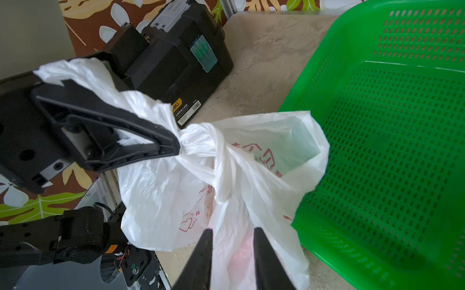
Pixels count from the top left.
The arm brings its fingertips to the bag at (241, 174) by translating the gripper 0 inches right, 1 inch up and 1 inch forward.
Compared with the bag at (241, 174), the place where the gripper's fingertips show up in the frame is lower.
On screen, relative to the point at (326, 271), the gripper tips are higher.
